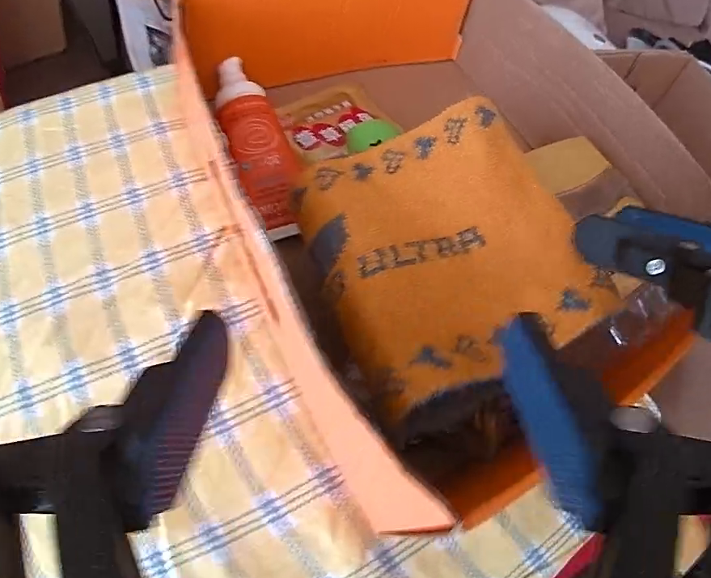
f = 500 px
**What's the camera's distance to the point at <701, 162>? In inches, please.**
17.8

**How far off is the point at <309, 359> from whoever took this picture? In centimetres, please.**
17.0

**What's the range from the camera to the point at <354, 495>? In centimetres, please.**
21.5

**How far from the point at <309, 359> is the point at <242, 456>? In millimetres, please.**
81

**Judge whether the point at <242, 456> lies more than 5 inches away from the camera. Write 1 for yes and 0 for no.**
1

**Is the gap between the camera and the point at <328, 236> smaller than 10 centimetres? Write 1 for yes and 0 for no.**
0

